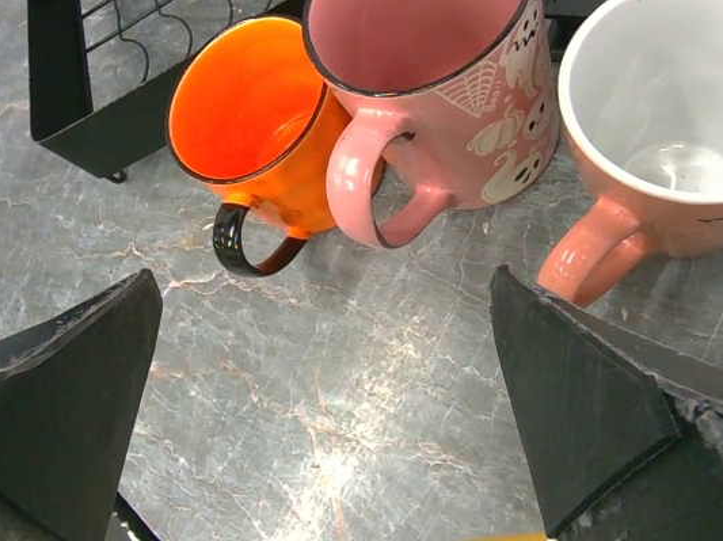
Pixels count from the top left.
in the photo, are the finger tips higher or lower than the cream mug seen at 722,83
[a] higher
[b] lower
[b] lower
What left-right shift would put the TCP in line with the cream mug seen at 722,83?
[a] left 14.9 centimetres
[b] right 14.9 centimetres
[b] right 14.9 centimetres
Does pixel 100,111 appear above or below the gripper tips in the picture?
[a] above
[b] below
[a] above
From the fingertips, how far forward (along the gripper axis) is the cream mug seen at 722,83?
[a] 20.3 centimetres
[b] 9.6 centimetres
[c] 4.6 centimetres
[b] 9.6 centimetres
